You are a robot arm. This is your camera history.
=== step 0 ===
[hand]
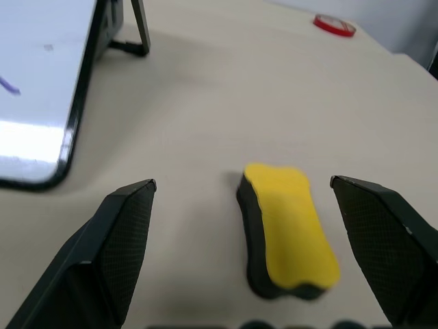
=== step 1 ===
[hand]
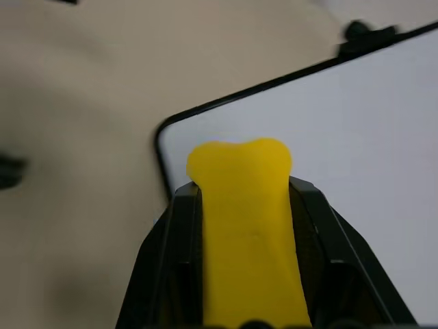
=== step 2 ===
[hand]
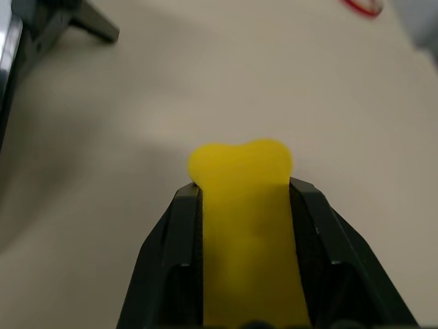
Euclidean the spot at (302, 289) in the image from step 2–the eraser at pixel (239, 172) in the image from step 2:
4.0 centimetres
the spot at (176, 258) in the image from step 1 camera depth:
6.1 centimetres
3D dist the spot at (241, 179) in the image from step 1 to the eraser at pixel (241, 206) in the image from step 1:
0.9 centimetres
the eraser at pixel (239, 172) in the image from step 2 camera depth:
9.1 centimetres
